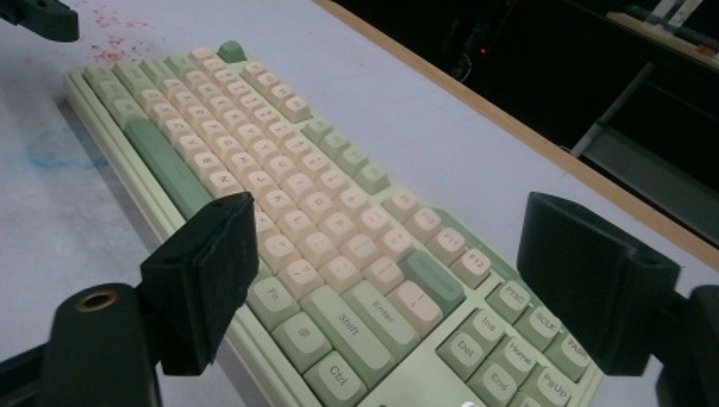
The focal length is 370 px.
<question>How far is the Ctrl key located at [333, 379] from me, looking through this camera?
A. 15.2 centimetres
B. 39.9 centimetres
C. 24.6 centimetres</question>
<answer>A</answer>
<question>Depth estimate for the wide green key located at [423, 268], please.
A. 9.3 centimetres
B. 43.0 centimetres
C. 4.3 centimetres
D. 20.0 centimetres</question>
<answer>D</answer>
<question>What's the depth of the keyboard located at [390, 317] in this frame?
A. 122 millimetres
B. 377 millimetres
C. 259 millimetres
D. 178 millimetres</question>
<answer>D</answer>
